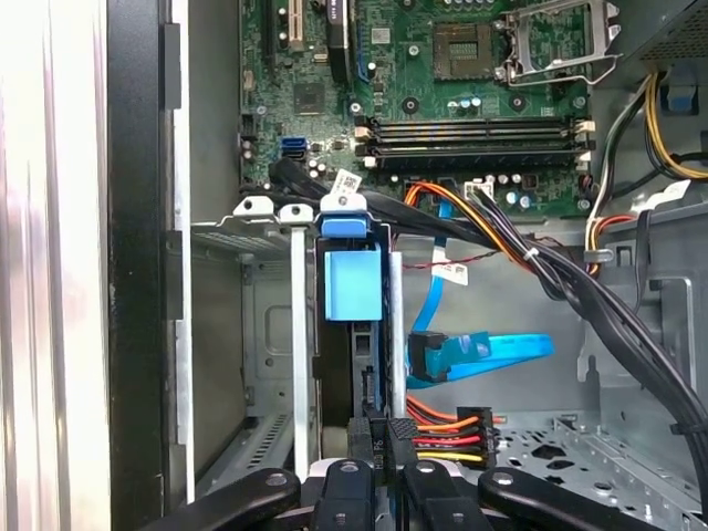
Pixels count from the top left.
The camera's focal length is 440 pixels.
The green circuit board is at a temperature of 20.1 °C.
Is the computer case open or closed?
The computer case is open, with its insides showing.

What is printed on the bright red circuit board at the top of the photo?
The circuit board is green, not red.

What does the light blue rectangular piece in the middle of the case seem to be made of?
Plastic

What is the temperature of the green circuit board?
20.1 °C

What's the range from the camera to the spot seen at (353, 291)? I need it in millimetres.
The spot seen at (353, 291) sits about 168 mm away.

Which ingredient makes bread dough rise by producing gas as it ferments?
Yeast

